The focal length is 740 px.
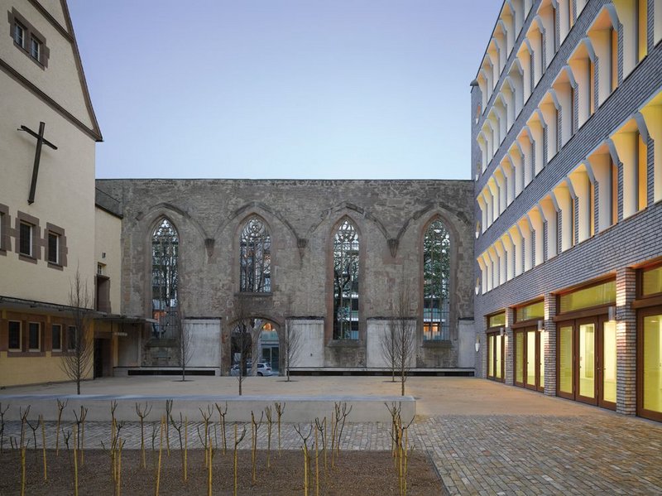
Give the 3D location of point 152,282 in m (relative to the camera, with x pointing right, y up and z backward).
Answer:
(-9.97, -1.94, -41.22)

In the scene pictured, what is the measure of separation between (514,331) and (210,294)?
58.7 ft

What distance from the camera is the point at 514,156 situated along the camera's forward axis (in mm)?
28812

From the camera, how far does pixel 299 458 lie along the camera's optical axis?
1141 cm

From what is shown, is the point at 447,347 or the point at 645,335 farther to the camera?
the point at 447,347

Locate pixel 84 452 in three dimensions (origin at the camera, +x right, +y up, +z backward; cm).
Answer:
(-407, -338, -1220)

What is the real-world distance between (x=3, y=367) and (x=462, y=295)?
23689 millimetres

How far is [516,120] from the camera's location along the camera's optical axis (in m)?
28.5

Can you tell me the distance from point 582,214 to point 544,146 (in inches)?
200

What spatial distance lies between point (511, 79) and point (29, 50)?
19096mm

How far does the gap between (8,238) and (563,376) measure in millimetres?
19710

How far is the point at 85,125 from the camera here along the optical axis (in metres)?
33.5

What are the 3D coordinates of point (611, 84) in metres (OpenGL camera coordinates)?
(6.78, 3.95, -17.86)

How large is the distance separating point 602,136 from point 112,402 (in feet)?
43.0

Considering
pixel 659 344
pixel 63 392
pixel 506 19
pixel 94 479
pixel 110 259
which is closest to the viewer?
pixel 94 479

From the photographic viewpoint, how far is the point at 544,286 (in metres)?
24.1

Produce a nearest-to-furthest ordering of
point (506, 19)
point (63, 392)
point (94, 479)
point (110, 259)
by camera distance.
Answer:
point (94, 479) < point (63, 392) < point (506, 19) < point (110, 259)

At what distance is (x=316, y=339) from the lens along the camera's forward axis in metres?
40.3

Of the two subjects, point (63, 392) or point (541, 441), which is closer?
point (541, 441)

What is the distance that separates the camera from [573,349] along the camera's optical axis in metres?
21.4

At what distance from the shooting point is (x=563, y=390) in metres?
22.5

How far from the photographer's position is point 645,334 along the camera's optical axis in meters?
16.2

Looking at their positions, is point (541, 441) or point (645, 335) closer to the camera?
point (541, 441)
